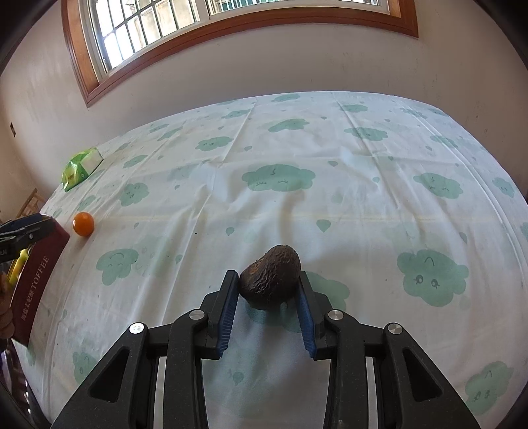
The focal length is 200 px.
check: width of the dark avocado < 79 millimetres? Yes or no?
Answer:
yes
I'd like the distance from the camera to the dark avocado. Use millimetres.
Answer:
~99 millimetres
